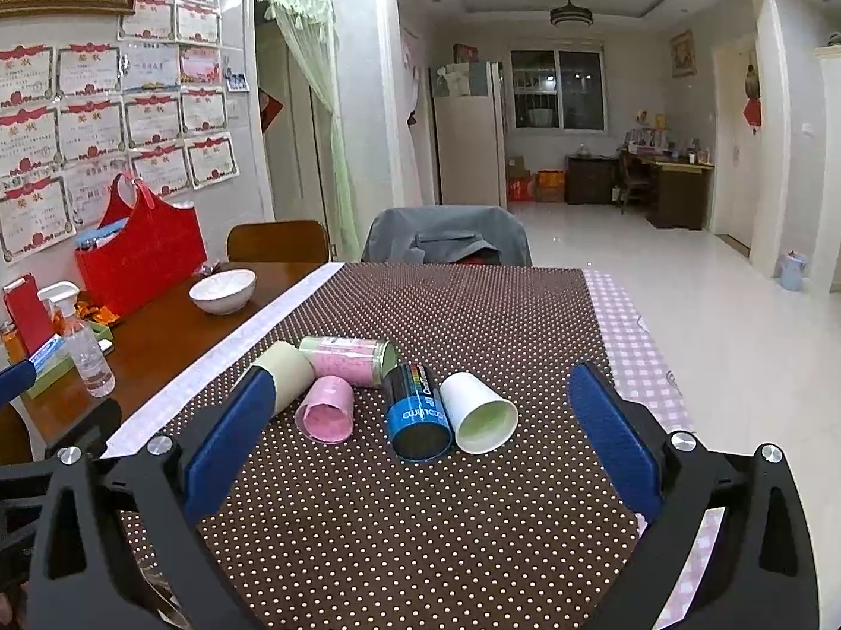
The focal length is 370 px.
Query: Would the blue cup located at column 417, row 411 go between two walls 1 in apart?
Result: no
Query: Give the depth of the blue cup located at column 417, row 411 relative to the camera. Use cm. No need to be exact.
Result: Depth: 35 cm.
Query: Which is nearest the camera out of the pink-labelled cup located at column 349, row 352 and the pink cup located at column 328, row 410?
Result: The pink cup is closer to the camera.
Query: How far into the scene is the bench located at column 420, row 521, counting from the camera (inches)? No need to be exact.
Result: That's 11 in.
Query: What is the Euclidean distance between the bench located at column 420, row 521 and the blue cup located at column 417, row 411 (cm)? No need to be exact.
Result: My estimate is 12 cm.
